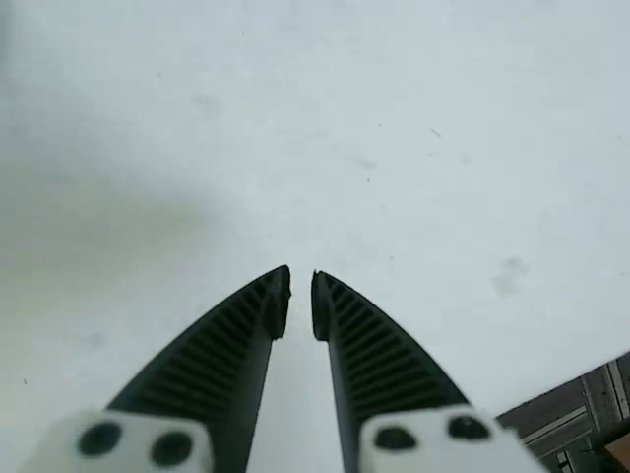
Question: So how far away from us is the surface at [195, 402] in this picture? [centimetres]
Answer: 8.6 centimetres

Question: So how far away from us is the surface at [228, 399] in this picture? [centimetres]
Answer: 8.9 centimetres

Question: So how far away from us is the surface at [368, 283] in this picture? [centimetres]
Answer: 20.0 centimetres

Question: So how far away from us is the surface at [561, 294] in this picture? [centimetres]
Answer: 22.0 centimetres

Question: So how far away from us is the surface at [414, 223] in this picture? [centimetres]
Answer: 19.7 centimetres

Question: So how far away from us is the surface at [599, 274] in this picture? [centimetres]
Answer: 22.2 centimetres

